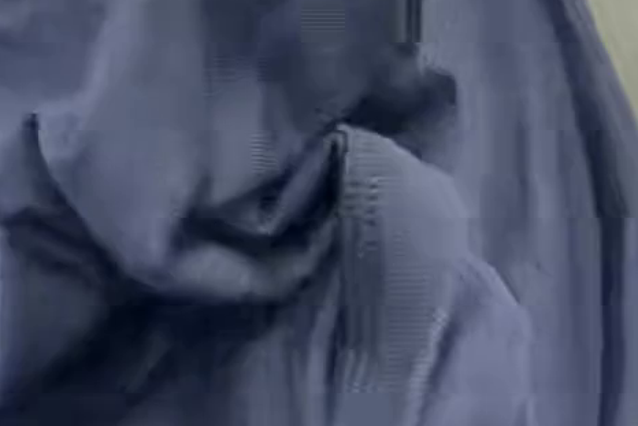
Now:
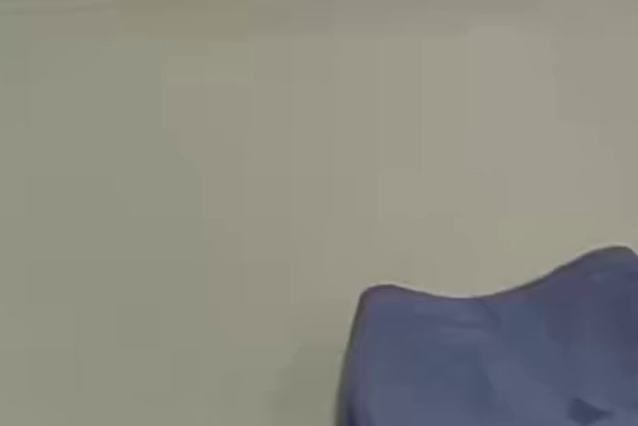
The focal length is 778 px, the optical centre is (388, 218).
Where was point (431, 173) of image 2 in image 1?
out of view
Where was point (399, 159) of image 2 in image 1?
out of view
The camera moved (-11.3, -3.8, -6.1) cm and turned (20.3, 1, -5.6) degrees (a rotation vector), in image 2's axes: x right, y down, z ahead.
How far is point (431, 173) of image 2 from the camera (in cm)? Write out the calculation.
Same point in image 1: out of view, so can't triangulate
Depth by eye ≈ 43.5 cm
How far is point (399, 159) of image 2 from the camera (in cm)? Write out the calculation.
Same point in image 1: out of view, so can't triangulate
Depth by eye ≈ 44.9 cm
